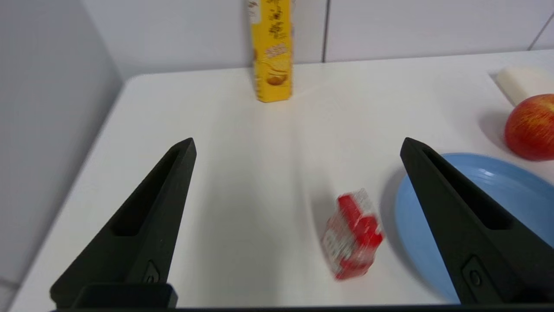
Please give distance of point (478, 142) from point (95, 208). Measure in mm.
around 523 mm
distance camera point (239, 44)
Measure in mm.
around 521 mm
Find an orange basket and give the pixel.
no orange basket in view
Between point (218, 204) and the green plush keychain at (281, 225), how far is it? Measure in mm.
no green plush keychain in this image
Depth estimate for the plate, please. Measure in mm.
around 332 mm
